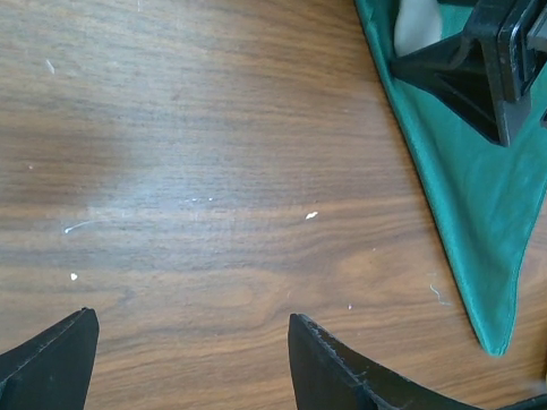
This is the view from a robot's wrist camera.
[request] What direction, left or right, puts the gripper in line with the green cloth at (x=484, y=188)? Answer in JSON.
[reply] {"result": "right"}
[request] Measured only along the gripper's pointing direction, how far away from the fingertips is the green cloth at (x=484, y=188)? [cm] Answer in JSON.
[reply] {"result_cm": 18.5}
